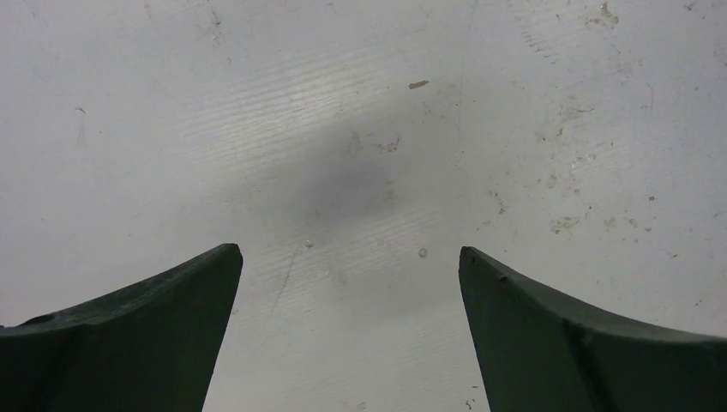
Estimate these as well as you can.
What is the distance between the camera and the surface at (689,66), in centimetres? Roughly is fine. Reply in plain English. Seen from the camera, the surface at (689,66) lies at a depth of 24 cm.
depth from camera for the surface at (148,346)
Measure in centimetres. Roughly is fine. Reply in plain English. The surface at (148,346) has a depth from the camera of 9 cm.
distance from camera to the surface at (45,270), in centimetres? Roughly is fine. Reply in plain English. From the look of it, the surface at (45,270) is 24 cm from the camera.
Estimate how far from the lens the surface at (503,172) is. Measure in centimetres. Roughly is fine. Reply in plain English. The scene depth at the surface at (503,172) is 25 cm.
Now find how far the surface at (476,216) is from the surface at (148,346). Measure in centimetres. Roughly is fine. Reply in plain English. The real-world distance between the surface at (148,346) and the surface at (476,216) is approximately 21 cm.
What's the camera depth reading for the surface at (476,216), in centimetres? Roughly is fine. Reply in plain English. The z-distance from the camera to the surface at (476,216) is 25 cm.
